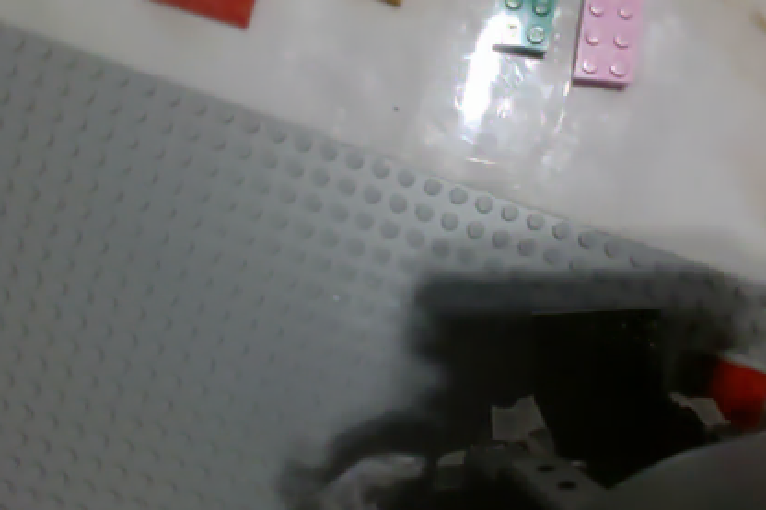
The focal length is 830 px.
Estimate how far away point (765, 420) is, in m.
0.25
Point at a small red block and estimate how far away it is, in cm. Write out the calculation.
Location: (741, 385)
Edges: (710, 386), (764, 404)
Span in the image = √((764 − 710)² + (404 − 386)²) = 57 px
Actual span ≈ 1.5 cm
Distance = focal length × actual span / span in the image = 830 × 1.5 / 57 = 21.8 cm
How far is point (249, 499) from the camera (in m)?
0.25
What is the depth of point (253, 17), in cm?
24.3
